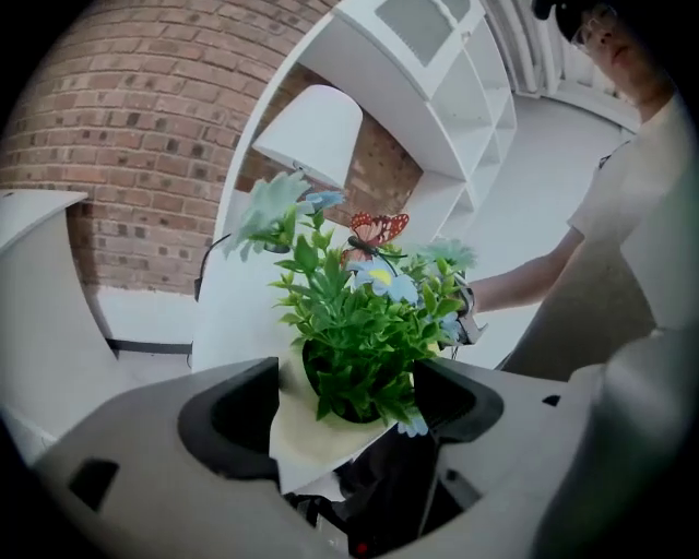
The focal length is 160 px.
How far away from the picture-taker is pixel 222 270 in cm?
23.2

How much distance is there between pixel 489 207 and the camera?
0.682 meters

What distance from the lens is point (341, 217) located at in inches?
28.56

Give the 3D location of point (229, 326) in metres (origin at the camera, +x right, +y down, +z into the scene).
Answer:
(-0.142, 0.059, 0.165)

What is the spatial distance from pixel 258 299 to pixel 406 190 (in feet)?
2.960

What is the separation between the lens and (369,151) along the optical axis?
0.590 metres

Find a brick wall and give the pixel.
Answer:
(119, 132)

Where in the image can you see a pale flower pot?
[317, 436]

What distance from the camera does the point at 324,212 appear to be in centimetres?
66.8

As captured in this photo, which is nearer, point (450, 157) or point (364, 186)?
point (450, 157)

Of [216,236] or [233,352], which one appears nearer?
[233,352]

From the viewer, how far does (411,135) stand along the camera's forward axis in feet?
1.521

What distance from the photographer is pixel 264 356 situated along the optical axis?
0.159 m

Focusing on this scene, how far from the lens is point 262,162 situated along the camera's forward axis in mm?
438

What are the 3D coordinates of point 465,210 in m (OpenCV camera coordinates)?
(0.641, -0.374, 0.761)

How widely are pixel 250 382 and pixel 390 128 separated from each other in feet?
2.497

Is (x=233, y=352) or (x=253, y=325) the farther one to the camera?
(x=253, y=325)

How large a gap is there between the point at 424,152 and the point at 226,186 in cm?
68.5

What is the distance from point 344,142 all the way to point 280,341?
35.8 centimetres
